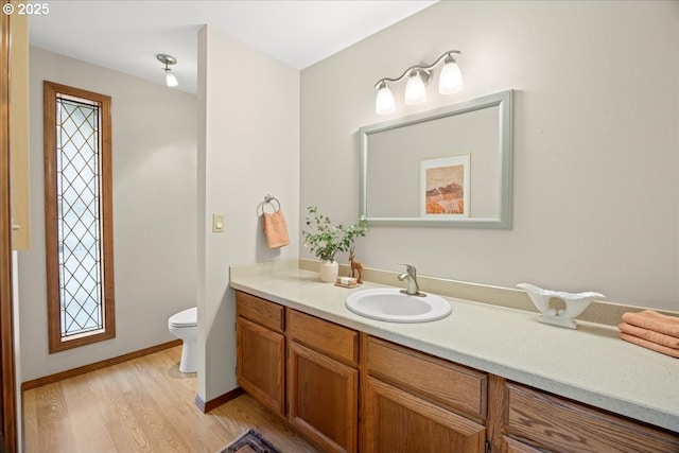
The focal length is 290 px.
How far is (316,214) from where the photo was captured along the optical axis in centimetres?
225

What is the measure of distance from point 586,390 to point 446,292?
2.73ft

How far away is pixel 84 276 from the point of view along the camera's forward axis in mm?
2305

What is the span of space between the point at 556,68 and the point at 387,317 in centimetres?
127

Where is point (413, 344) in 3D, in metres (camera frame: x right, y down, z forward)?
(0.26, 0.42, 1.04)

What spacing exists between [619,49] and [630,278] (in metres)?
0.87

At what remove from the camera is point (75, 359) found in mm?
2234

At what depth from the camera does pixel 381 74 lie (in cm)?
184

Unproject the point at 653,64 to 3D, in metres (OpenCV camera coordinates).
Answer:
(1.14, -0.59, 1.06)

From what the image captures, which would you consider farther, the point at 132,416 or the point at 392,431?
the point at 132,416

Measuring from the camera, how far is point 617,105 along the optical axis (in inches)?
44.0

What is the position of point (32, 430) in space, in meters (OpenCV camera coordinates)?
(-1.72, 1.14, 1.64)

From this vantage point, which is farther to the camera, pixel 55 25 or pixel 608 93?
pixel 55 25

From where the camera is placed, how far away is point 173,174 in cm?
270

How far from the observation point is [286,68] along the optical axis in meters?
2.27

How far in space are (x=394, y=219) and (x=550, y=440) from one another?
119 cm

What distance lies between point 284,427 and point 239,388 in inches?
18.4

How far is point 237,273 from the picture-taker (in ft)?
6.47

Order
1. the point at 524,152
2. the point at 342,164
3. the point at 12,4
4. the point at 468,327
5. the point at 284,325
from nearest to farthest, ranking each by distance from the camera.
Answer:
1. the point at 12,4
2. the point at 468,327
3. the point at 524,152
4. the point at 284,325
5. the point at 342,164

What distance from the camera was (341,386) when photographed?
1311mm

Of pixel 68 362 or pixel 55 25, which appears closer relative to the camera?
pixel 55 25

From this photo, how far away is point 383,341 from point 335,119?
1.54 metres

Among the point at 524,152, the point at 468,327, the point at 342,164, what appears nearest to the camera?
the point at 468,327
